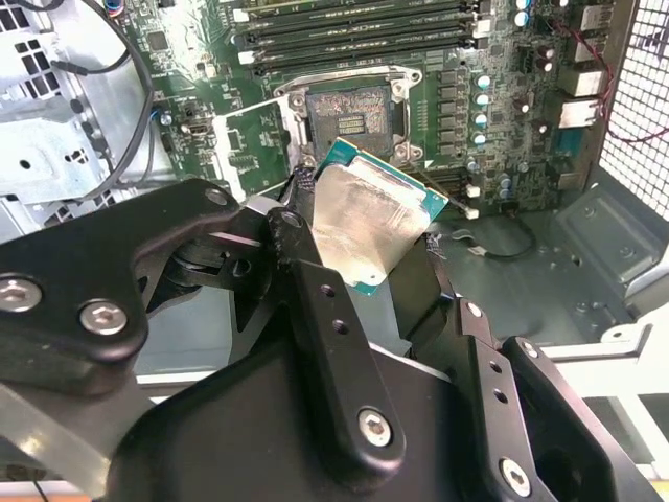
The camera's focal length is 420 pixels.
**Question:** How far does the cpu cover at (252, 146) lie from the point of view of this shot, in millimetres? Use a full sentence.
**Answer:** From the look of it, the cpu cover at (252, 146) is 314 mm from the camera.

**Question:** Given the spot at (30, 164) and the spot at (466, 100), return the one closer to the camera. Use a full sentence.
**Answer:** Of the spot at (30, 164) and the spot at (466, 100), the lower depth value goes to the spot at (30, 164).

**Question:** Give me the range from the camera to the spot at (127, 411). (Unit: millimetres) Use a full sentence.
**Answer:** From where the picture was taken, the spot at (127, 411) is about 60 mm away.

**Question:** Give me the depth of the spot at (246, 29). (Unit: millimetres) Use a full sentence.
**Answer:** The range from the camera to the spot at (246, 29) is 262 mm.

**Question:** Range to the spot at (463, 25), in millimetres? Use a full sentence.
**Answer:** Along the camera's viewing axis, the spot at (463, 25) is 259 mm out.

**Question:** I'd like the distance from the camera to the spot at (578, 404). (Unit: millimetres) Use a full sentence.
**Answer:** The distance from the camera to the spot at (578, 404) comes out to 96 mm.

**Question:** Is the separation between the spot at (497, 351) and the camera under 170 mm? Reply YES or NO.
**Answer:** YES

